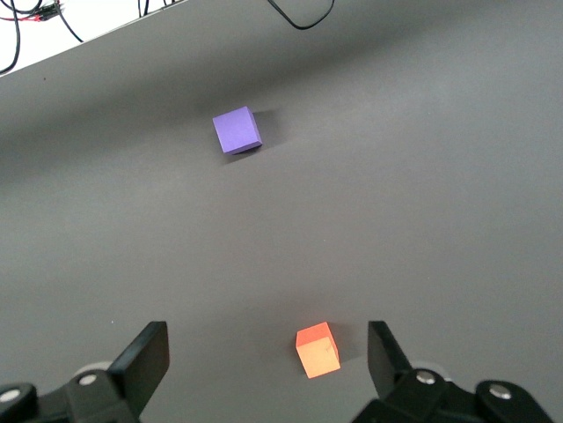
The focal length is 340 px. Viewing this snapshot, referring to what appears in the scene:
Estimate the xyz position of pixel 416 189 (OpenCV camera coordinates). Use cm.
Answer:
(23.8, -4.1, 60.9)

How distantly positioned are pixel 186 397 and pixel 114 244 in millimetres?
343

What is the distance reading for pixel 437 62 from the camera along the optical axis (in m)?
0.58

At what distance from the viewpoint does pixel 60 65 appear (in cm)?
63.1

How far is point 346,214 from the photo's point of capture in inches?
24.54

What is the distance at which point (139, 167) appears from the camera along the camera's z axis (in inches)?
25.25

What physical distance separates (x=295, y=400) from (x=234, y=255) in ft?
1.04

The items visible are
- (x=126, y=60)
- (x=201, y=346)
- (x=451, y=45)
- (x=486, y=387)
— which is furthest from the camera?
(x=201, y=346)

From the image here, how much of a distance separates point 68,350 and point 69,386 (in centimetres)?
74.0

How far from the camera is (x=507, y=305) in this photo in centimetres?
62.1

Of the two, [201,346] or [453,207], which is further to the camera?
[201,346]

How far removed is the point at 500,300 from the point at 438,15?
0.52 meters

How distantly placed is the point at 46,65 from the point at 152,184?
0.30 m

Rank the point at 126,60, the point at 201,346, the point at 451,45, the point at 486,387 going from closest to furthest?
1. the point at 486,387
2. the point at 451,45
3. the point at 126,60
4. the point at 201,346

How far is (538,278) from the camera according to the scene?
2.005 feet

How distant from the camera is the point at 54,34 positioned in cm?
63.6

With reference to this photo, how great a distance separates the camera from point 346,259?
0.63m

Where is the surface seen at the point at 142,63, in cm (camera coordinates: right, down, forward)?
(-26.0, -27.4, 62.0)

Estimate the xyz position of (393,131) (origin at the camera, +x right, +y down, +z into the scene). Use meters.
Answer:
(0.194, -0.143, 0.601)

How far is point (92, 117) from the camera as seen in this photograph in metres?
0.64

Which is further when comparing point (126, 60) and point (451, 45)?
point (126, 60)

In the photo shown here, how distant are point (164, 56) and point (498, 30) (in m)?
0.58

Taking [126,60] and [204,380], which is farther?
[204,380]
